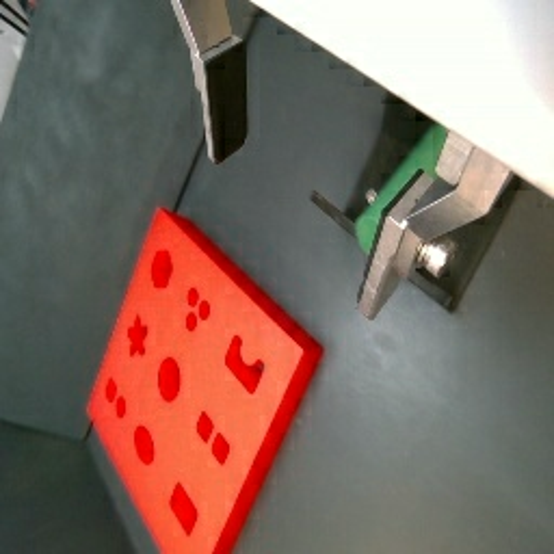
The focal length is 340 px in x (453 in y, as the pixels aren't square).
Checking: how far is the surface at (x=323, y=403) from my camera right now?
33.5 cm
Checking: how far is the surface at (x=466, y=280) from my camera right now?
27.6 cm
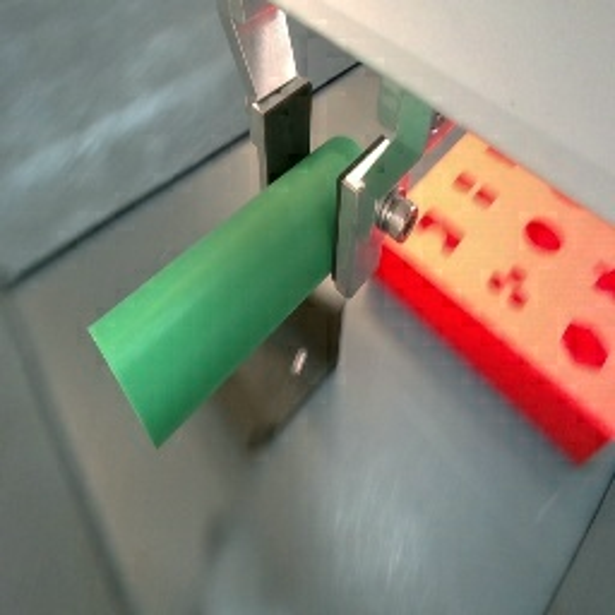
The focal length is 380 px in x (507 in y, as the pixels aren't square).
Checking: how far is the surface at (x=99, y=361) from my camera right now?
36.3 cm
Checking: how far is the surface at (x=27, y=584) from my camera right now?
24.0 cm
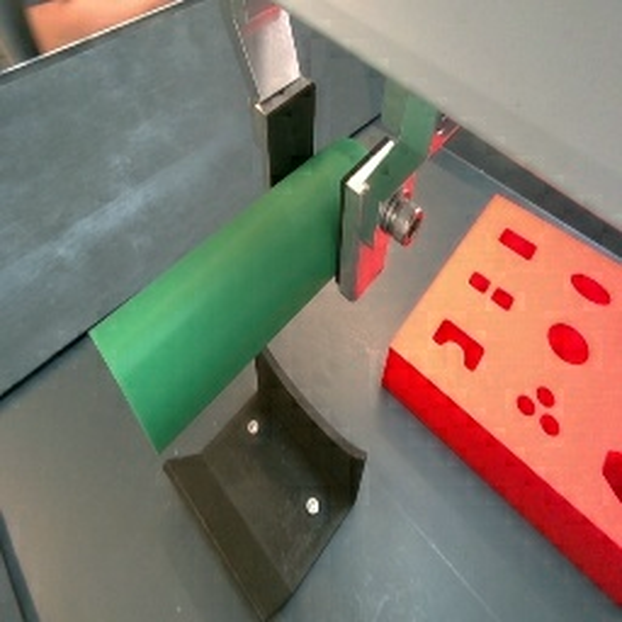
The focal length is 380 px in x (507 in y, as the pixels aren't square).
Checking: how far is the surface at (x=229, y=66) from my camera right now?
49.6 cm
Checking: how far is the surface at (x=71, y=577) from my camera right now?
29.5 cm
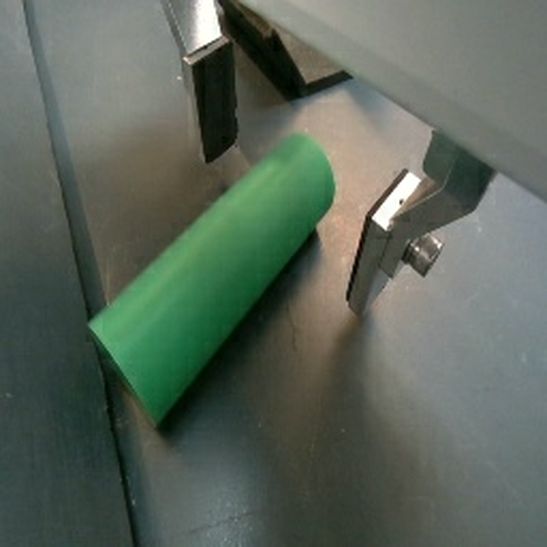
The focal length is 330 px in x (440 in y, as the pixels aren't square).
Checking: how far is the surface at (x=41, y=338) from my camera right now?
10.6 cm
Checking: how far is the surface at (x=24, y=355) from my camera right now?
9.9 cm
